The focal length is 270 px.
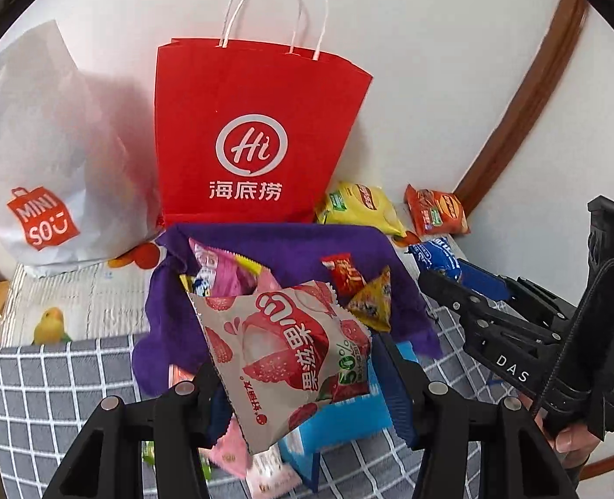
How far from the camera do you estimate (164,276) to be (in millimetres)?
277

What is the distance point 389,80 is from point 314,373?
450mm

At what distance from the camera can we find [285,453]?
0.698ft

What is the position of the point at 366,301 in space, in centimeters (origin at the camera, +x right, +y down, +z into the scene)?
(7.6, 6.6, 33.5)

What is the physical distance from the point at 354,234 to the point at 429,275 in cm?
26.6

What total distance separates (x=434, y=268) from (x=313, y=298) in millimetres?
116

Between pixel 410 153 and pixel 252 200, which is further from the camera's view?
pixel 410 153

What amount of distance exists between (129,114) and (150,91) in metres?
0.046

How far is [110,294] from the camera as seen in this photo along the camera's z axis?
27.4 centimetres

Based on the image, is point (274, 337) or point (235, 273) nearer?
point (274, 337)

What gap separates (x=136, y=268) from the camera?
1.026ft

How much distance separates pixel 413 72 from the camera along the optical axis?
1.175ft

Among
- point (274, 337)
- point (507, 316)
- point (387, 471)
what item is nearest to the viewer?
point (274, 337)

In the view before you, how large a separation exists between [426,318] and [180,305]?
31.8cm

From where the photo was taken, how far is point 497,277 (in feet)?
0.563

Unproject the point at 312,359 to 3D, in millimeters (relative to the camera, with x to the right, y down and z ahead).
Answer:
(2, 38, 88)

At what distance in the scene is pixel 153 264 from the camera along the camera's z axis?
326 mm

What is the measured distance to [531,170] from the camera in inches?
17.70

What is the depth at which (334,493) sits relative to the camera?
0.189 meters

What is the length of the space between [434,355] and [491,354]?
10.67 inches

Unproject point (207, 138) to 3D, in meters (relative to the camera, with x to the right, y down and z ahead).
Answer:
(-0.110, -0.125, 0.267)

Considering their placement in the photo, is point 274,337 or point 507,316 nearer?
point 274,337

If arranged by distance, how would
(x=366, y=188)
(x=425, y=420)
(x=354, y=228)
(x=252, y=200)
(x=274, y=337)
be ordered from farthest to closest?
(x=366, y=188), (x=354, y=228), (x=252, y=200), (x=274, y=337), (x=425, y=420)
